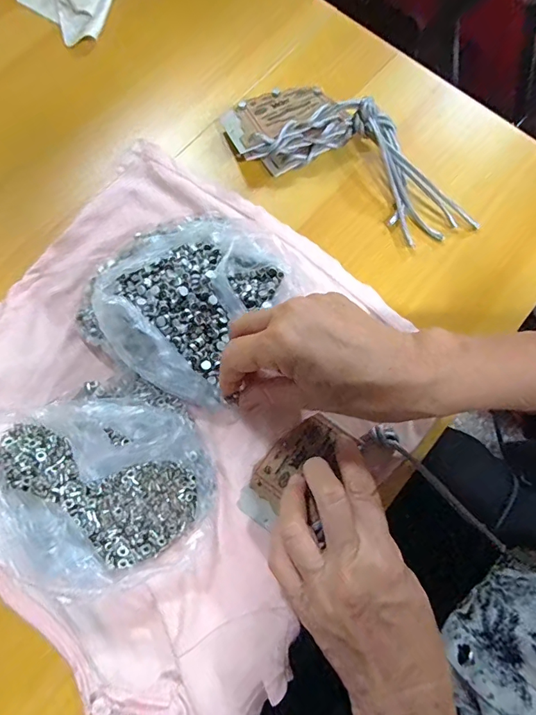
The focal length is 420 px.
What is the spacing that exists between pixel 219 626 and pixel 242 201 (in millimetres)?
301

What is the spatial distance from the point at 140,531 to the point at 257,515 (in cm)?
7.7

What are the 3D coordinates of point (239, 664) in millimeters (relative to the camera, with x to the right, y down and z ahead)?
(-17, 188, 260)

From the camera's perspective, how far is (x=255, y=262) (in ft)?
1.032

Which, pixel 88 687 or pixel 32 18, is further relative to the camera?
pixel 32 18

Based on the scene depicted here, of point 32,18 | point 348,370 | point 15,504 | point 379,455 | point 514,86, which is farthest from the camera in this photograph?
point 514,86

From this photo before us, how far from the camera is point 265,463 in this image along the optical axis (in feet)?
0.951

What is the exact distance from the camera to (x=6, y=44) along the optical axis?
1.250ft

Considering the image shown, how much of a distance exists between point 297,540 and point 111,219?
0.269 meters

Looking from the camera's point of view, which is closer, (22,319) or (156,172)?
(22,319)

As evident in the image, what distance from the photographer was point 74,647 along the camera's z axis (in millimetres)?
263

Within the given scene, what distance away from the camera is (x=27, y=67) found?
382 millimetres

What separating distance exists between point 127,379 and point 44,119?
26.7 centimetres

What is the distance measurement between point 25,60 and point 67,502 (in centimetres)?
38.7

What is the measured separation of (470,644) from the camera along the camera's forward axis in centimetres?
27.2

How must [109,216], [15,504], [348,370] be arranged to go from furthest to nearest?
[109,216]
[15,504]
[348,370]

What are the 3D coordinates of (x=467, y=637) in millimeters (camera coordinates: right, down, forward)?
(131, 183, 277)

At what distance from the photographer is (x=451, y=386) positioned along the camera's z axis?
225mm

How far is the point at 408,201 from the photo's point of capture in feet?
1.114

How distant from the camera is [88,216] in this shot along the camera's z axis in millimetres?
332

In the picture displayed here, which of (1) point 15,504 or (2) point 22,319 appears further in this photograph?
(2) point 22,319

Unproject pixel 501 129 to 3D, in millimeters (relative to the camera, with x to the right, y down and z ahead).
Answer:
(205, -200, 371)

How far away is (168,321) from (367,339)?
139 millimetres
